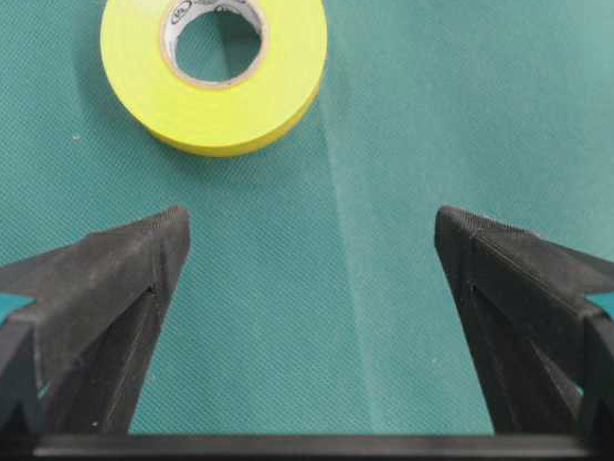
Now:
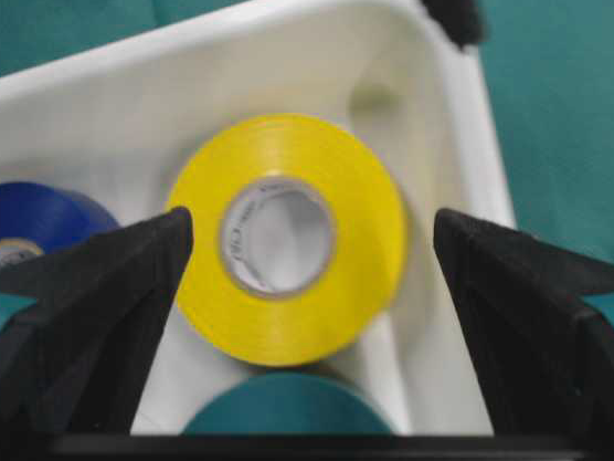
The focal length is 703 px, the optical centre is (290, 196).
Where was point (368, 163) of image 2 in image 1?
out of view
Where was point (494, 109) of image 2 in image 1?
out of view
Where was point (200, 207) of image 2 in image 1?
out of view
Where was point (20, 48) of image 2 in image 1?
out of view
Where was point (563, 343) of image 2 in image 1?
on the gripper
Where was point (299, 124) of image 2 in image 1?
out of view
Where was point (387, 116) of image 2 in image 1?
out of view
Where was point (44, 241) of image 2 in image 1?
out of view
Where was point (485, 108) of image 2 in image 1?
out of view
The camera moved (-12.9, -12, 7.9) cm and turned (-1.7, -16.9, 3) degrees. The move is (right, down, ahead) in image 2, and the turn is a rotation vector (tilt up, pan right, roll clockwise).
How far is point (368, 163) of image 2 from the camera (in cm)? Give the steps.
In image 1: out of view, so can't triangulate
Depth by eye ≈ 19.5 cm
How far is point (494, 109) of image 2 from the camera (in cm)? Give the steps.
In image 1: out of view, so can't triangulate
Depth by eye ≈ 20.9 cm
